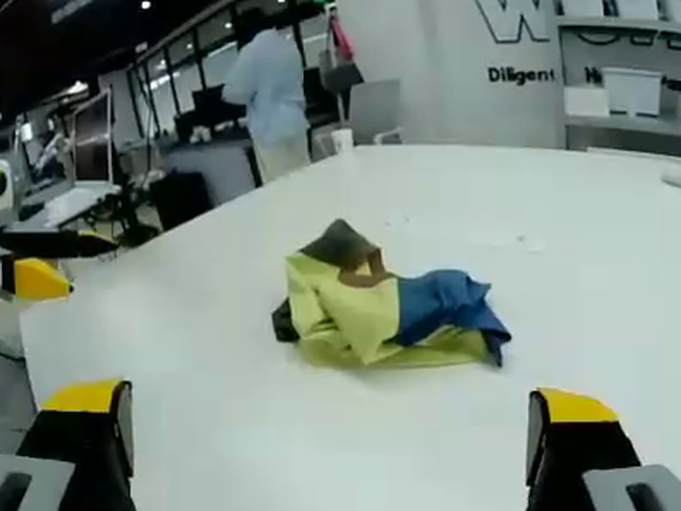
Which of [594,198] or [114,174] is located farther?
[114,174]

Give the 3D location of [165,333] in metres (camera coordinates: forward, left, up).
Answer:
(0.428, 0.226, -0.106)

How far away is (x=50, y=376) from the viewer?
354 millimetres

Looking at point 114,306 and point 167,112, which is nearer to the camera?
point 114,306

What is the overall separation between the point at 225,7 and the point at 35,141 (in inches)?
152.42

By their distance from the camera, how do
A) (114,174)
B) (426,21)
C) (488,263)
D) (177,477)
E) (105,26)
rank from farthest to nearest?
(426,21) → (114,174) → (105,26) → (488,263) → (177,477)

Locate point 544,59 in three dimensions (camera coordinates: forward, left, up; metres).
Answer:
(1.969, -1.451, 1.326)

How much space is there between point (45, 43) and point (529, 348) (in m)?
1.135

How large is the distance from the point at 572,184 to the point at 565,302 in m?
0.423

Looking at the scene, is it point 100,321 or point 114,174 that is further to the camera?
point 114,174

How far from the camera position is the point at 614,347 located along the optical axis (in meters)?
0.272

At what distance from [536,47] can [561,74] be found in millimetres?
612

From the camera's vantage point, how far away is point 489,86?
2.302 metres

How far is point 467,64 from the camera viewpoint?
2.304m

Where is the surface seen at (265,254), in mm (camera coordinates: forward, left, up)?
(592, 124, 1)

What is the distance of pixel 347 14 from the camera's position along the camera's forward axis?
7.813 feet

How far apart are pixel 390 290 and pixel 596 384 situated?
214mm

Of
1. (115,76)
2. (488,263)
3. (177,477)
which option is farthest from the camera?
(115,76)

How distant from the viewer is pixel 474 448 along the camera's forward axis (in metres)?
0.233

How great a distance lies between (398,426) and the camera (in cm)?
26.8

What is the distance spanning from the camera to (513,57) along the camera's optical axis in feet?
6.854

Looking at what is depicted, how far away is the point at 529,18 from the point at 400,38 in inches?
38.53

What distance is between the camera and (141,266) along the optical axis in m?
0.631
